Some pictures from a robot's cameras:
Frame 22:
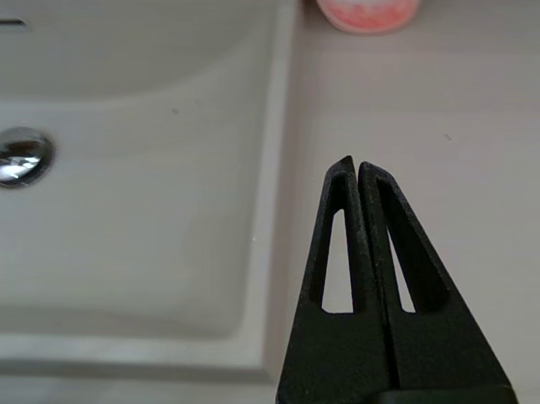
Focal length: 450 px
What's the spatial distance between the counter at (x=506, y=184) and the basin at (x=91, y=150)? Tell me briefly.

I'd say 40.0 centimeters.

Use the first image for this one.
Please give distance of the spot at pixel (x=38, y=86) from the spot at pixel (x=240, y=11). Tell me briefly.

~24.8 centimeters

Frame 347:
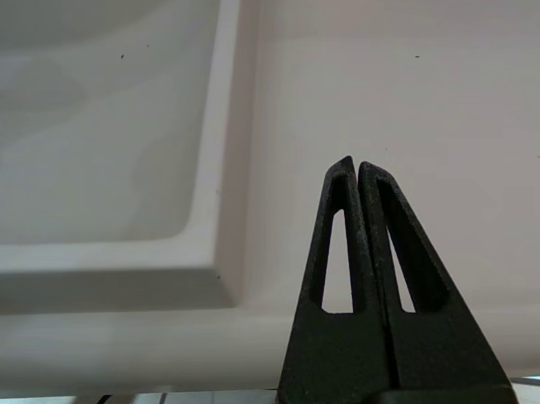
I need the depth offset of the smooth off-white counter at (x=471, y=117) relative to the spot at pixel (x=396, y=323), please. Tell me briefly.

Around 22.7 centimeters, I think.

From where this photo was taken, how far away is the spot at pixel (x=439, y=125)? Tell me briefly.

I'd say 30.2 centimeters.

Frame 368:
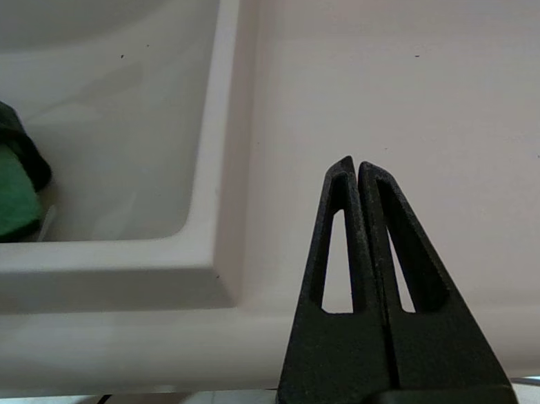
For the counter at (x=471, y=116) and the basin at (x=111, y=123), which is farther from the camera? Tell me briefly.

The basin is further.

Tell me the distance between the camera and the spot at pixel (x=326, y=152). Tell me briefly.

That's 30.3 centimeters.

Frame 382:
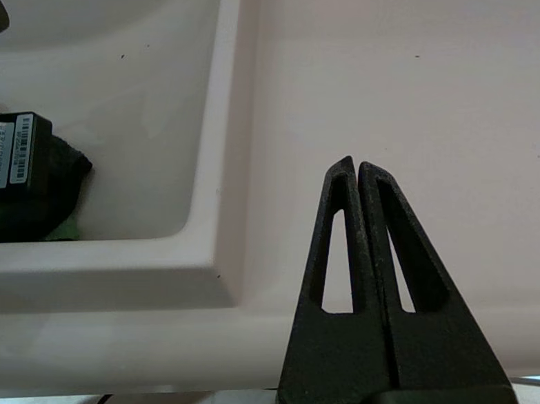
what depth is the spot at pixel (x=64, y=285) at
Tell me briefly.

23.2 centimeters from the camera.

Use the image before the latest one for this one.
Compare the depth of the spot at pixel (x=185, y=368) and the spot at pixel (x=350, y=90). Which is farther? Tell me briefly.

My answer is the spot at pixel (x=350, y=90).

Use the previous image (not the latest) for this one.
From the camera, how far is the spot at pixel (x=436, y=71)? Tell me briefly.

The depth is 32.9 centimeters.

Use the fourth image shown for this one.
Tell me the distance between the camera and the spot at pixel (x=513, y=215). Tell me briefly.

The spot at pixel (x=513, y=215) sits about 25.8 centimeters away.

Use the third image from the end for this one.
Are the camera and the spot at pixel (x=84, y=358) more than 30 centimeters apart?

No

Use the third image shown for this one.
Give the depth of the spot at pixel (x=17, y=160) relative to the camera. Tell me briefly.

29.6 centimeters or so.

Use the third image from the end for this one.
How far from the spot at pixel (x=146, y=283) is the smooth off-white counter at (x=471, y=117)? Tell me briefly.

approx 24.1 centimeters

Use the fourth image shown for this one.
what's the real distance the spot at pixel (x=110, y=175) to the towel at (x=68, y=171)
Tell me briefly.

Roughly 3.5 centimeters in a straight line.

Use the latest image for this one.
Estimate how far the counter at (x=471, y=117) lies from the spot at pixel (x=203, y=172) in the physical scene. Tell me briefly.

Approximately 19.5 centimeters.

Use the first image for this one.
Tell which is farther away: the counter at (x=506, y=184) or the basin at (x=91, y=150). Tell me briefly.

The basin.

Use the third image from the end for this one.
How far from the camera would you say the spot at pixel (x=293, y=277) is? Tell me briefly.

Around 25.5 centimeters.

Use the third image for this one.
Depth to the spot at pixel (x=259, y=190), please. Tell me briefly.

Depth: 29.3 centimeters.

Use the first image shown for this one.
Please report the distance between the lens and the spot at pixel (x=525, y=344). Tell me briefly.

Looks like 28.0 centimeters.

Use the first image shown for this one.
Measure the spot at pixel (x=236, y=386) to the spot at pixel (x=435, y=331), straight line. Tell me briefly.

About 24.7 centimeters, straight-line.

